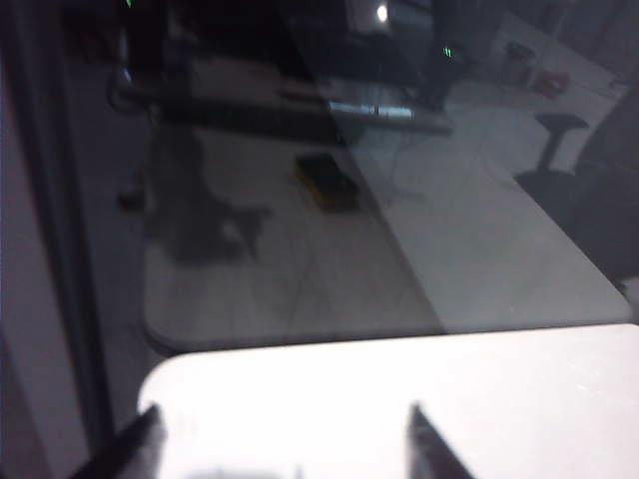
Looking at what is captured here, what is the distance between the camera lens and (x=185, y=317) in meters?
0.486

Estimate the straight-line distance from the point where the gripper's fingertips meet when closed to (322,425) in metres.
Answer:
0.363

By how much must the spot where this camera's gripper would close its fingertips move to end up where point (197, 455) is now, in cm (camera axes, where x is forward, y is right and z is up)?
(28.9, -10.1, -14.3)

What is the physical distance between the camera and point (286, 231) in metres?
0.637

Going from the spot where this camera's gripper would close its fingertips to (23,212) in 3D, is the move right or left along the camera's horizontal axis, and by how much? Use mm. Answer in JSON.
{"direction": "left", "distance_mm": 158}

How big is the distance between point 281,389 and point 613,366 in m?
0.439

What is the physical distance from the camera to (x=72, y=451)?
40.8 centimetres

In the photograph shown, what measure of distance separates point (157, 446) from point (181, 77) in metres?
0.870

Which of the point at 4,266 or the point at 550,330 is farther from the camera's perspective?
the point at 550,330

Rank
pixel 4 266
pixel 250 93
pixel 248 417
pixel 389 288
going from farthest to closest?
1. pixel 250 93
2. pixel 389 288
3. pixel 248 417
4. pixel 4 266

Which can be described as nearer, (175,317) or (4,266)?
(4,266)

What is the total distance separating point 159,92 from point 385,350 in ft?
1.969

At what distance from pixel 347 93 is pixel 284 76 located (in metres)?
0.142

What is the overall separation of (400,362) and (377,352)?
2.8 centimetres

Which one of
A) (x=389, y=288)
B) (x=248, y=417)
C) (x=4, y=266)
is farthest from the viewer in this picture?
(x=389, y=288)

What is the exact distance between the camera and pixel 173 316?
48.3 cm

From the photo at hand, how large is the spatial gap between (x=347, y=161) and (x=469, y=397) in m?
0.479

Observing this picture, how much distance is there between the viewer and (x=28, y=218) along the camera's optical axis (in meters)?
0.252

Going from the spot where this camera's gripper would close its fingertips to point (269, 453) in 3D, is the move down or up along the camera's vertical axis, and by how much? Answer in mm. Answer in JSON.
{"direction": "down", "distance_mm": 149}

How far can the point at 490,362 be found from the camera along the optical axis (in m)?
0.543

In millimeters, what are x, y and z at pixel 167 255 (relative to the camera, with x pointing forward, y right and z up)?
(547, -194, -18)

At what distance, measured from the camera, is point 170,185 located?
653 mm

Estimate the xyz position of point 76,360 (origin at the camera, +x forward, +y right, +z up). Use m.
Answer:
(0.350, -0.193, -0.092)

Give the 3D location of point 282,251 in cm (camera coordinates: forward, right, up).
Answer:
(60.2, -6.1, -1.5)

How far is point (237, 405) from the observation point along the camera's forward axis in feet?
1.396

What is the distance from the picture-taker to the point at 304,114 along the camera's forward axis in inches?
34.62
